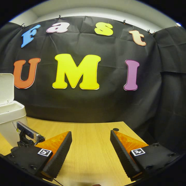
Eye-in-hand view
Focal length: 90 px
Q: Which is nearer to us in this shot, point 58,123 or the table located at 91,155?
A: The table located at 91,155
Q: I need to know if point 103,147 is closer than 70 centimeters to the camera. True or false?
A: True
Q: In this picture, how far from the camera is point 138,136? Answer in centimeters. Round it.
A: Approximately 50 centimeters
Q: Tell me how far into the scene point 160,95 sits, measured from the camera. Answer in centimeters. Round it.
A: Approximately 74 centimeters
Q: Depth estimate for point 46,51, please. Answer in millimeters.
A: Approximately 562 millimeters
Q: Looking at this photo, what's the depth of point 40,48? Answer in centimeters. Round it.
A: Approximately 55 centimeters
